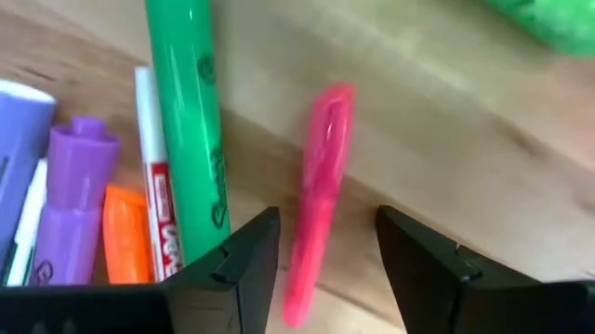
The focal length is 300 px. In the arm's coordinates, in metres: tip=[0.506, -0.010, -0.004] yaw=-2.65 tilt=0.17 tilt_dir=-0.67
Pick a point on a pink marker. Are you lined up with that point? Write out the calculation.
Pink marker: at (315, 194)
Spot straight below the gripper: (331, 217)
Offset right in the picture ≈ -0.005 m
Offset up in the picture ≈ 0.012 m
Picture right, in the arm's axes = (cos(yaw), sin(yaw)) = (cos(-2.65), sin(-2.65)) = (-0.882, -0.472)
Picture up, in the arm's axes = (-sin(yaw), cos(yaw)) = (0.472, -0.882)
Move = offset right × picture right + offset up × picture up = -0.005 × (-0.882, -0.472) + 0.012 × (0.472, -0.882) = (0.010, -0.008) m
Target = tip + move = (0.506, -0.010) + (0.010, -0.008) = (0.516, -0.018) m
Length of the move = √(0.010² + (-0.008)²) = 0.013 m
Lined up (within 0.02 m)? 0.013 < 0.02, so yes
